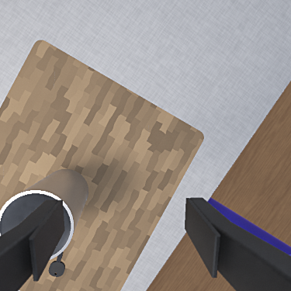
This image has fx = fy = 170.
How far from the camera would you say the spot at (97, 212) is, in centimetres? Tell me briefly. The spot at (97, 212) sits 28.1 cm from the camera.
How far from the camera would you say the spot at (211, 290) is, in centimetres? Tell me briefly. The spot at (211, 290) sits 142.1 cm from the camera.
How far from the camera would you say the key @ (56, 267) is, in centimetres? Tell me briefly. The key @ (56, 267) sits 26.9 cm from the camera.
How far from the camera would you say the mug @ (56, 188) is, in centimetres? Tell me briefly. The mug @ (56, 188) sits 17.7 cm from the camera.
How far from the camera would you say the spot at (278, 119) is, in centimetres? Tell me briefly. The spot at (278, 119) sits 145.2 cm from the camera.
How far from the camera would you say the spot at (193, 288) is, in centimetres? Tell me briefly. The spot at (193, 288) sits 138.9 cm from the camera.
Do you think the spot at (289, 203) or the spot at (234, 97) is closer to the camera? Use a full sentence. Measured from the camera, the closer of the spot at (289, 203) and the spot at (234, 97) is the spot at (234, 97).
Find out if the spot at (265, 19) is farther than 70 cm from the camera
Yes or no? no
